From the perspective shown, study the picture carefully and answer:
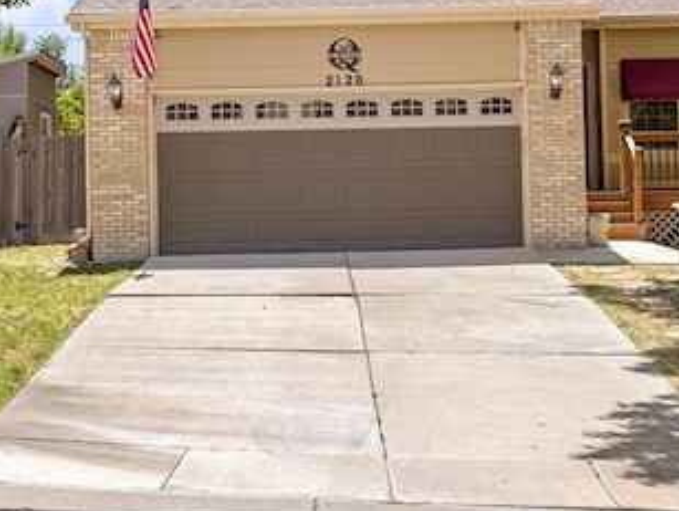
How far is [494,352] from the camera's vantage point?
32.5 feet

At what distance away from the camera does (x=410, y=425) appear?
7.79 meters

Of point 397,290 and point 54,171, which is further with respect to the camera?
point 54,171

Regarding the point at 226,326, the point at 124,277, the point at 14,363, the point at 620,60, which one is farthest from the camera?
the point at 620,60

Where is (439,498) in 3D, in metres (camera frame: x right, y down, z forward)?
(0.57, 1.39, 6.32)

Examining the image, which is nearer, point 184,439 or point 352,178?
point 184,439

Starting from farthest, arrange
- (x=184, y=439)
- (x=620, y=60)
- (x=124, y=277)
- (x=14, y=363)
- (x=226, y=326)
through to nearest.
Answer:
1. (x=620, y=60)
2. (x=124, y=277)
3. (x=226, y=326)
4. (x=14, y=363)
5. (x=184, y=439)

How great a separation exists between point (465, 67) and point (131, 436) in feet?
31.3

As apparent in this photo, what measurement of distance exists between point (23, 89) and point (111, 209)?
7.04m

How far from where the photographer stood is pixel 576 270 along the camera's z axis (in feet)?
46.1

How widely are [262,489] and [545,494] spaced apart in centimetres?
164

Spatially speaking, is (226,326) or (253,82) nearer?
(226,326)

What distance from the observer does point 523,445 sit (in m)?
7.36

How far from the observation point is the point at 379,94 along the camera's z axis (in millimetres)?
15724

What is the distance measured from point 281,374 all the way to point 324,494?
2.78 m

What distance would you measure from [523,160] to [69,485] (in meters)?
10.5

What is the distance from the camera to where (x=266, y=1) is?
51.0 feet

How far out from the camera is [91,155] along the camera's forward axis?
50.8 ft

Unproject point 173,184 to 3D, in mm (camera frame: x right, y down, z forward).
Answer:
(-2421, -1046, 15853)

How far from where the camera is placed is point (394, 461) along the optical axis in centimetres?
701

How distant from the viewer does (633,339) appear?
1040cm

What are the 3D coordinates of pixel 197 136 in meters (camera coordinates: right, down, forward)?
(-2.07, -1.75, 15.78)

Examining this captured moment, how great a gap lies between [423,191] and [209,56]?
3708 millimetres
